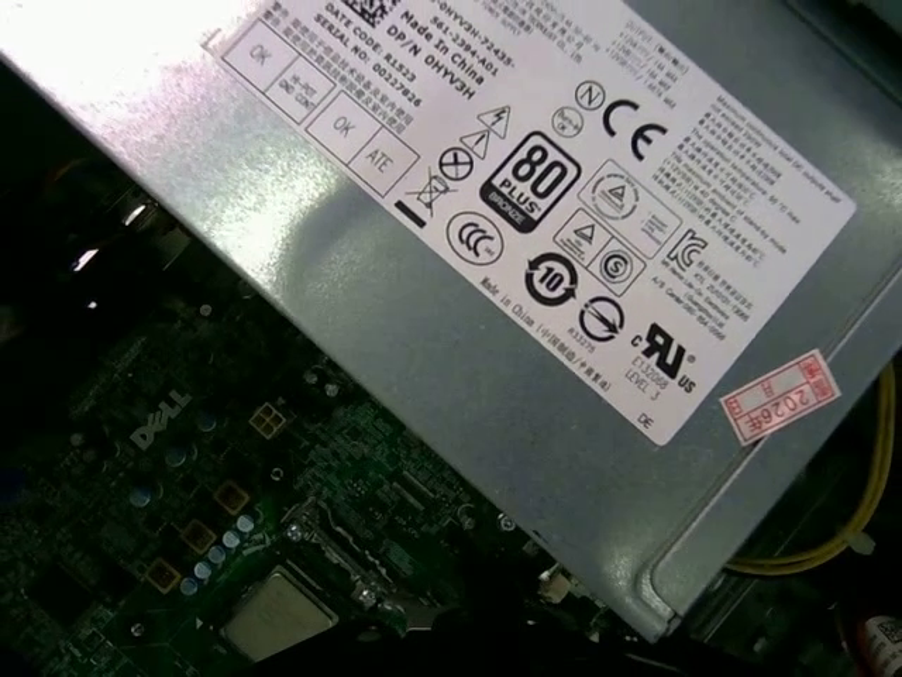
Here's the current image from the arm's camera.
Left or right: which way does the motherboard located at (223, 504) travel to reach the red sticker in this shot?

right

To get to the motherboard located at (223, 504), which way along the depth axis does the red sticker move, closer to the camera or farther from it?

farther

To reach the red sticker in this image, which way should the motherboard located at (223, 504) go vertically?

up

